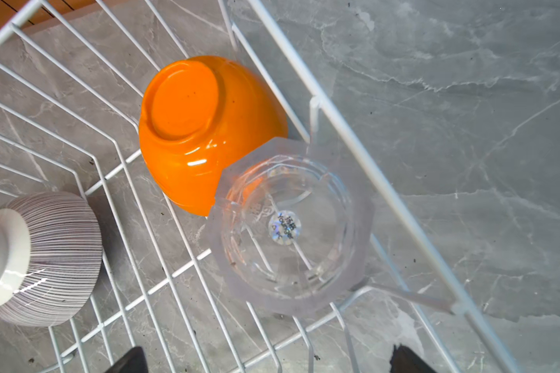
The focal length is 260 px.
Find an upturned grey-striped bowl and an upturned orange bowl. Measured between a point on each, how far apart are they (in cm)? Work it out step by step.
Upturned grey-striped bowl: pixel (37, 259), depth ≈ 19.5 cm
Upturned orange bowl: pixel (203, 126), depth ≈ 16.1 cm
Offset across the image ≈ 15.5 cm
Depth offset = 19.5 - 16.1 = 3.4 cm
Distance = sqrt(offset across the image^2 + depth offset^2) = sqrt(15.5^2 + 3.4^2) = 15.9 cm
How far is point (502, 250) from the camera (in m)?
0.177
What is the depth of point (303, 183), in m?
0.105
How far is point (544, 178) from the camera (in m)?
0.177
